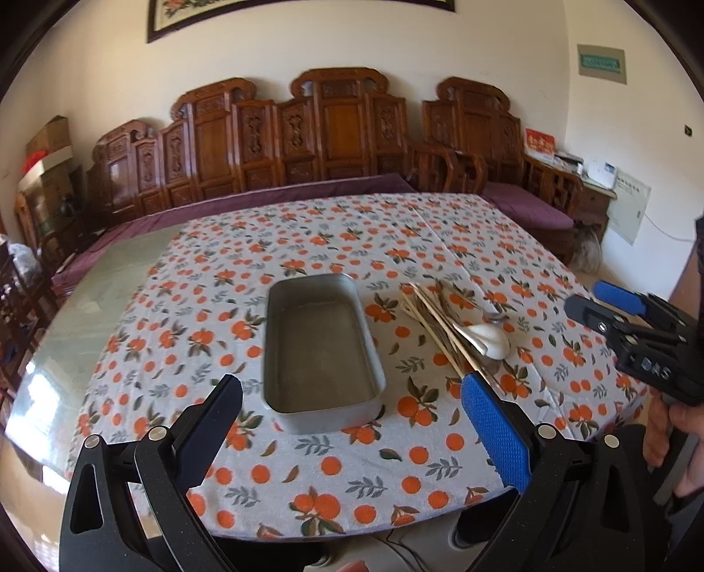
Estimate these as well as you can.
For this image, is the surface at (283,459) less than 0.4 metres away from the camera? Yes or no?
Yes.

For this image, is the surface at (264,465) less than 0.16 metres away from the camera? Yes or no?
No.

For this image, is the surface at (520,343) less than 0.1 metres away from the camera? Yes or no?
No.

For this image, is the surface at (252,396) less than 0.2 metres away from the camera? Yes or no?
No.

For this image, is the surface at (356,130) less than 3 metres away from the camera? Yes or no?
Yes.

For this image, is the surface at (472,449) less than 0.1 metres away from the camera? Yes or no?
No.

